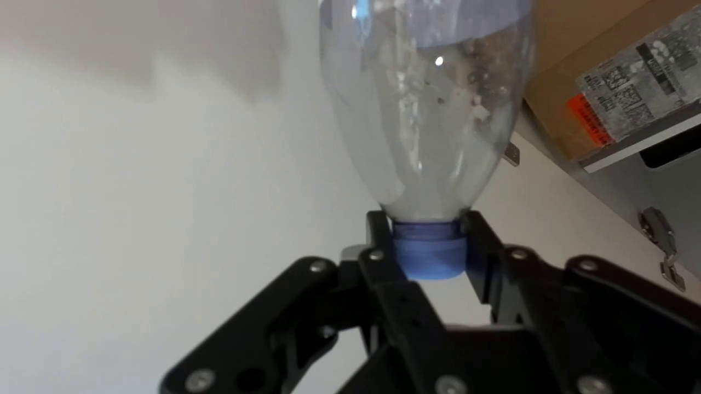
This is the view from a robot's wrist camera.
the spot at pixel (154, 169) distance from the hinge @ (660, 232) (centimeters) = 66.4
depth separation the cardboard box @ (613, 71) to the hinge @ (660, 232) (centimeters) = 18.7
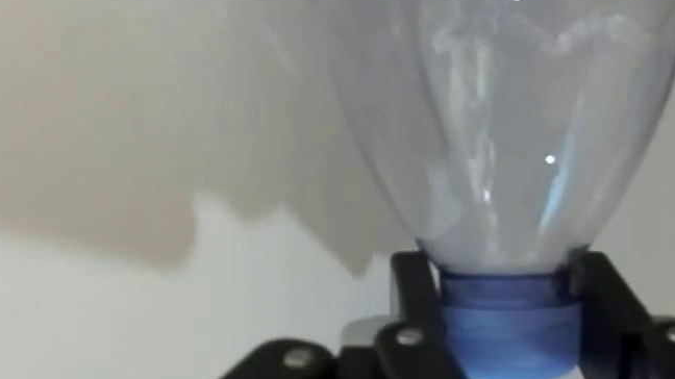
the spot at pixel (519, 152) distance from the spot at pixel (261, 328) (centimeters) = 7.3
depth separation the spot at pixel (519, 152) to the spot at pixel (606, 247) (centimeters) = 8.1
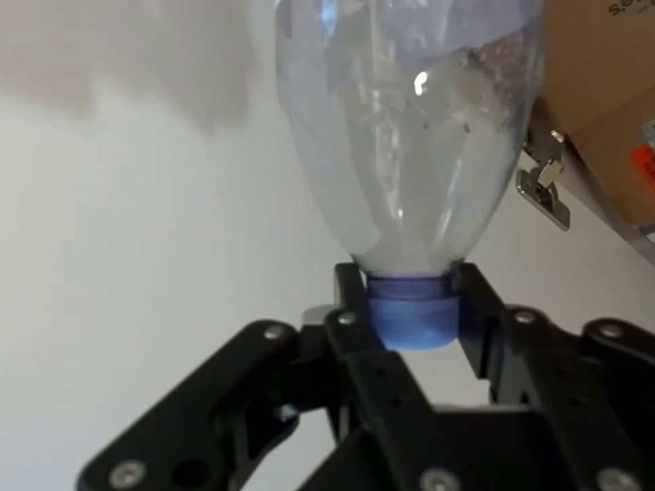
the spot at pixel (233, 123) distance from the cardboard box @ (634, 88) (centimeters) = 35.1
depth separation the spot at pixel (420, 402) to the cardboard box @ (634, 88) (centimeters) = 32.8
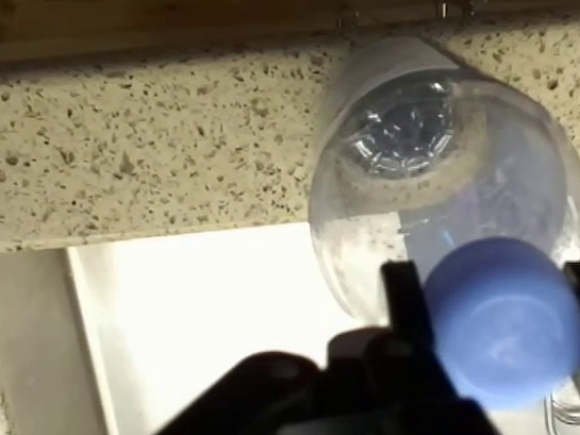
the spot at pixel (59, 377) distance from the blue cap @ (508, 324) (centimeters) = 41.9
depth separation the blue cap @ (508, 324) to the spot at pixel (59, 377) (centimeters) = 36.5
